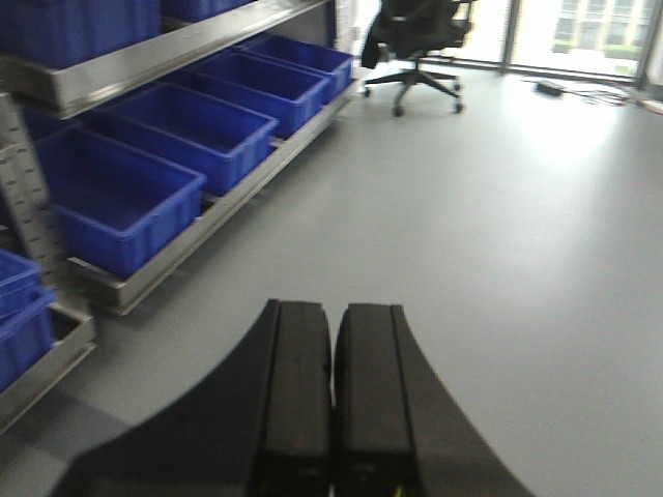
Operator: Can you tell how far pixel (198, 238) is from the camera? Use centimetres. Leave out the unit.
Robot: 171.5
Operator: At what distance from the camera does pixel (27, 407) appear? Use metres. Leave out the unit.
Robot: 1.261
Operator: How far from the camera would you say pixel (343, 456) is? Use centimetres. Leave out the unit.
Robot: 7.9
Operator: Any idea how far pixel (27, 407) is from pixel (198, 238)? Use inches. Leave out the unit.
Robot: 26.6
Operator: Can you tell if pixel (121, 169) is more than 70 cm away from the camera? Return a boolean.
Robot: true
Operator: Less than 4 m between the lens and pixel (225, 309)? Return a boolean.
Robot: true
